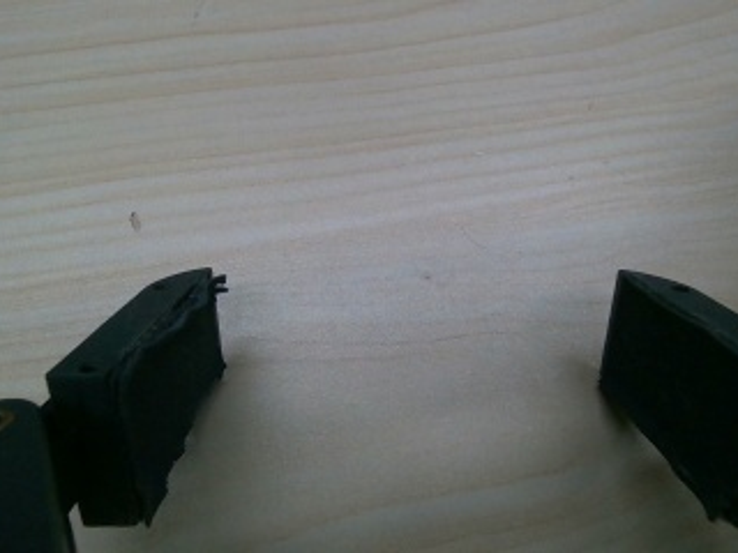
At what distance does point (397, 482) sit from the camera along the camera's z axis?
95 mm

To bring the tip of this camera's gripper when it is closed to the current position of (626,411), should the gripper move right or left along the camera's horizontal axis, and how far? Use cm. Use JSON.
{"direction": "right", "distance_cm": 3.9}

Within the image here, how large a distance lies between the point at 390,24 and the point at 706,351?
132 millimetres

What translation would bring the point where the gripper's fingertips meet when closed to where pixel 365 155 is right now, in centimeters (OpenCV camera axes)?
(-1.1, -3.9, 1.8)

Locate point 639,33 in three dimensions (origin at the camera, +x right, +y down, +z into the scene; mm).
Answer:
(85, -76, 155)

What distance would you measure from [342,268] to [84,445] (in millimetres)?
64

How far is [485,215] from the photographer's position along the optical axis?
12.3 cm

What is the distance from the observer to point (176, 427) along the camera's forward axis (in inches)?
3.06

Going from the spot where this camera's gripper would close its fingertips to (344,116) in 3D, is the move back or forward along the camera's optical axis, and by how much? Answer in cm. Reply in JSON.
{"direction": "forward", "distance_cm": 2.5}

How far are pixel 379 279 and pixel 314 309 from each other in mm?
16

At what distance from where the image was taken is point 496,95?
142 mm

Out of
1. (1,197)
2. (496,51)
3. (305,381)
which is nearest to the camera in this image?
(305,381)

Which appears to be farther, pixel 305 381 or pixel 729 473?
pixel 305 381

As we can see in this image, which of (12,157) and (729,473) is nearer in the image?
(729,473)

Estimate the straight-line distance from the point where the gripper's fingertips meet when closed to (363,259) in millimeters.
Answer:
17

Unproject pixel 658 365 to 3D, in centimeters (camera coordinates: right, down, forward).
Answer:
(4.5, 1.4, 7.7)

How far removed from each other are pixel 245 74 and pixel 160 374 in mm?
104

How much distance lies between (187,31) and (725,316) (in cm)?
16.0

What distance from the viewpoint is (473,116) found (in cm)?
13.8

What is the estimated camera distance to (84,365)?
0.065 m

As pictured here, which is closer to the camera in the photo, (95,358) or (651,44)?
(95,358)

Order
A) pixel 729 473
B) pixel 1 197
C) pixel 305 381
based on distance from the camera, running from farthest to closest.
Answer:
pixel 1 197 → pixel 305 381 → pixel 729 473

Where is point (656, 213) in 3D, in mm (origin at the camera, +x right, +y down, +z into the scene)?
(71, -16, 123)

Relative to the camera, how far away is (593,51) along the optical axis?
0.151m

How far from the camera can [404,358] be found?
106mm

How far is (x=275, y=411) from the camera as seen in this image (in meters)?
0.101

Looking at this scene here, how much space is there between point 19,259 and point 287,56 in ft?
0.298
